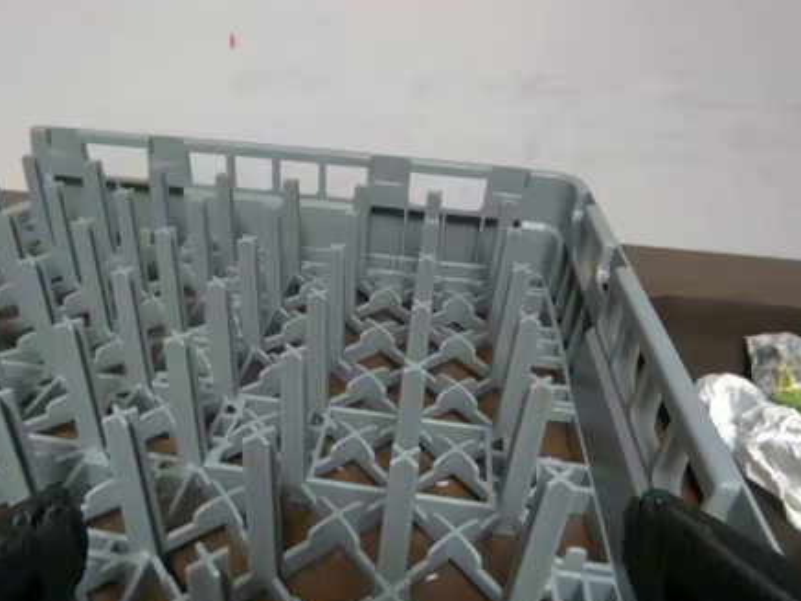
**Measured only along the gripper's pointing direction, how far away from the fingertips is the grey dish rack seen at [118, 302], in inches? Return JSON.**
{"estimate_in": 8.8}

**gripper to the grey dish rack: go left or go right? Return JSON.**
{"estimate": "left"}

